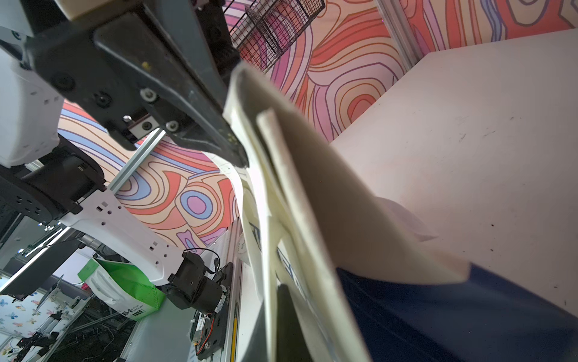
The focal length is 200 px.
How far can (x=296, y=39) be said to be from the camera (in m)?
0.554

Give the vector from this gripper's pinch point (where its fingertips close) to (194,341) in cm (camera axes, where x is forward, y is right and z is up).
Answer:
(34.2, -18.4, -27.3)

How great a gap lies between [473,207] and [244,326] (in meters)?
0.404

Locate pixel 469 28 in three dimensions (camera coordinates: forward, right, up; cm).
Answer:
(43.7, 41.1, 30.5)

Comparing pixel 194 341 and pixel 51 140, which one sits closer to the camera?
pixel 51 140

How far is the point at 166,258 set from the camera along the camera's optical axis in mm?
404

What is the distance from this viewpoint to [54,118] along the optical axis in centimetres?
25.1

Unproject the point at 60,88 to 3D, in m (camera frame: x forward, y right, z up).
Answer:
(0.105, -0.113, 0.044)

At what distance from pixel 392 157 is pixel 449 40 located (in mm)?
350

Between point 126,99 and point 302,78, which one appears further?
point 302,78

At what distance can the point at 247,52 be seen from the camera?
1.812ft

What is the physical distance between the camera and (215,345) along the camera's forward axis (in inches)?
15.50

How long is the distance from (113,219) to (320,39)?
2.085 feet

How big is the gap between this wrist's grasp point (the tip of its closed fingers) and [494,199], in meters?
0.288

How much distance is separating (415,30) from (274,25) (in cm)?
38.5

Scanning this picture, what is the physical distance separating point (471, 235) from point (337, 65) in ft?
1.761

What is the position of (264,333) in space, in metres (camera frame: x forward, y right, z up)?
(0.065, -0.005, -0.046)

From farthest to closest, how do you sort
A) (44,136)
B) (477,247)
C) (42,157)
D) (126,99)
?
(42,157)
(44,136)
(477,247)
(126,99)

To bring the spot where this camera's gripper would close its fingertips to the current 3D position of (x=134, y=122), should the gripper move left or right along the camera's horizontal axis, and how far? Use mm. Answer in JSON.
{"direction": "left", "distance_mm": 95}

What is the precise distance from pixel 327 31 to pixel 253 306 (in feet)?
2.206

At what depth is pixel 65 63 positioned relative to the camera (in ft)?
0.324

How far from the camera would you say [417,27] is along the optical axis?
1.775 ft

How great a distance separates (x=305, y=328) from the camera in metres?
0.079

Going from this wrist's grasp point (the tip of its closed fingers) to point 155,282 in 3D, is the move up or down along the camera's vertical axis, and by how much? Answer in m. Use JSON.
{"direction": "down", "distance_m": 0.139}

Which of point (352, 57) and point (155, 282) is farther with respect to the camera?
point (352, 57)

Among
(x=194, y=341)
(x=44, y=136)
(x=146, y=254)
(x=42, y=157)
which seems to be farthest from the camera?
(x=194, y=341)

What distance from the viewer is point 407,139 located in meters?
0.399
